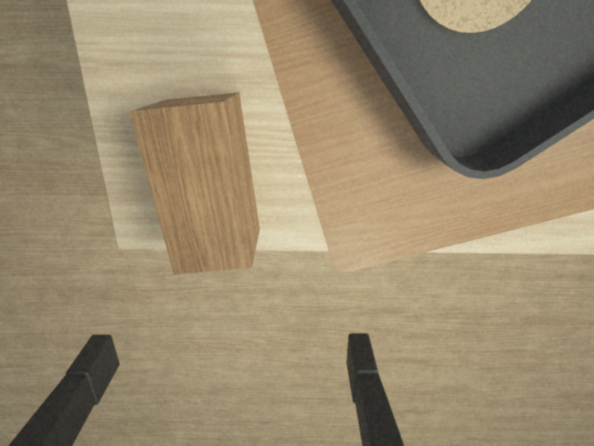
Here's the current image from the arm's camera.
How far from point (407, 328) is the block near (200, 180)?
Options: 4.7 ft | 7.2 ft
4.7 ft
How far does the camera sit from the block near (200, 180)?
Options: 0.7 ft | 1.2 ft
0.7 ft
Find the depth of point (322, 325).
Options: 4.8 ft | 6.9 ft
4.8 ft
